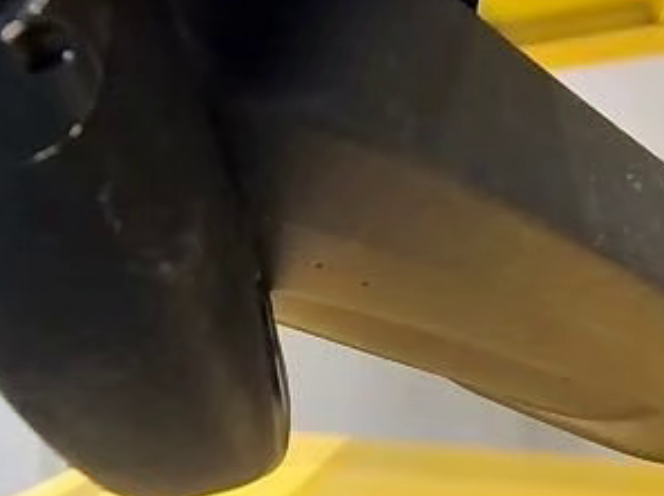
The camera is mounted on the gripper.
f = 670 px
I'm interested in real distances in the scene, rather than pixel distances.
The direct distance between the spot at <43, 363> and the spot at <412, 130> works out to 5.4cm.
The scene depth at the spot at <602, 271> is 11.4cm.
The distance from the camera to the spot at <412, 130> comes out to 8.9cm.
From the viewpoint of this photo, the spot at <43, 363> is 7.8cm away.
The spot at <553, 260> lies at roughly 10.8cm from the camera.
The spot at <16, 392> lies at a distance from the spot at <412, 106> of about 6.2cm.
The range from the camera to the spot at <412, 106> is 9.0cm.
From the viewpoint of this photo, the spot at <48, 327> is 7.5cm away.
